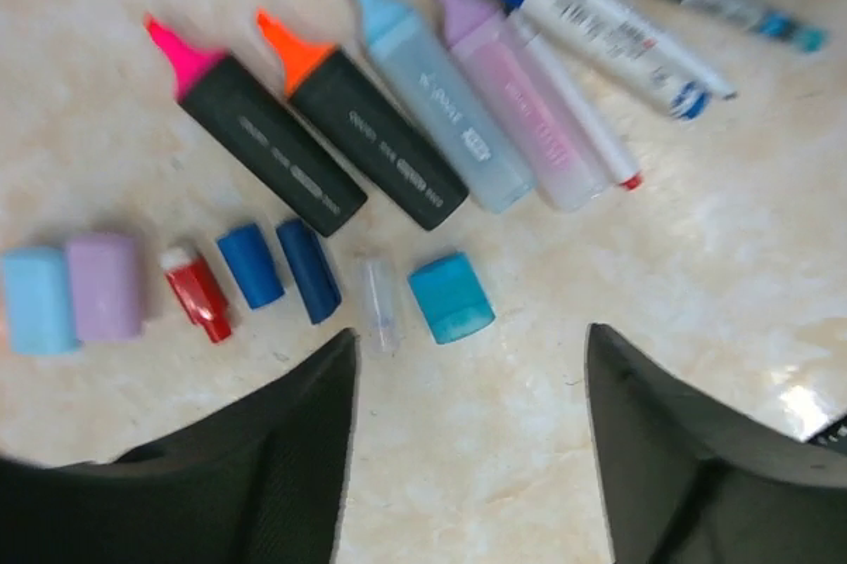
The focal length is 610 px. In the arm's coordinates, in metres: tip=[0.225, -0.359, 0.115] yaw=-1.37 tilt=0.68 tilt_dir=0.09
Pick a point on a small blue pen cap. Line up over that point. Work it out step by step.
Small blue pen cap: at (443, 283)
Spot straight below the gripper: (456, 265)
Gap right in the image ≈ -0.004 m
Gap up in the image ≈ -0.006 m
Image right, in the arm's axes = (cos(yaw), sin(yaw)) = (cos(-1.37), sin(-1.37)) = (0.199, -0.980)
Image up, in the arm's axes = (-sin(yaw), cos(yaw)) = (0.980, 0.199)
Move = gap right × image right + gap up × image up = -0.004 × (0.199, -0.980) + (-0.006) × (0.980, 0.199) = (-0.007, 0.003) m
Target = tip + move = (0.225, -0.359) + (-0.007, 0.003) = (0.218, -0.356) m
Distance to move = √((-0.007)² + 0.003²) = 0.008 m
Lined up before the move (within 0.02 m)? 0.008 < 0.02, so yes
